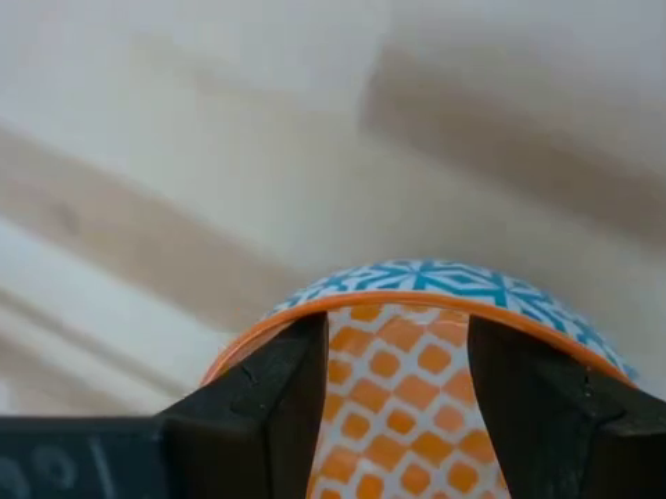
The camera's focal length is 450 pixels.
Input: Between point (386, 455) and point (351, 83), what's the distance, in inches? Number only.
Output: 4.6
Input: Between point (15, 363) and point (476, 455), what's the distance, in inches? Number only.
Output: 8.1
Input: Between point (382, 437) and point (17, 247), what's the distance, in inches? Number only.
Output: 6.4
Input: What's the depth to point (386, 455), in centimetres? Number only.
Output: 14.5
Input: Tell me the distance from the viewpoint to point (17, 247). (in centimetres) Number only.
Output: 18.7
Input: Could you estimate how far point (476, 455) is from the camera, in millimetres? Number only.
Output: 140
